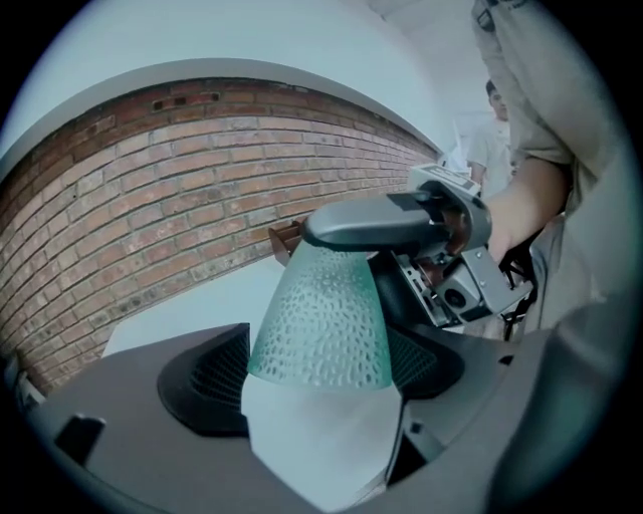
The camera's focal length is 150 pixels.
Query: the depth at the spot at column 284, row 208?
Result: The depth is 57.9cm.
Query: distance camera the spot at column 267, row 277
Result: Looks like 43.7cm.
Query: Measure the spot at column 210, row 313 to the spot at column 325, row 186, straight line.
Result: About 65.8cm.
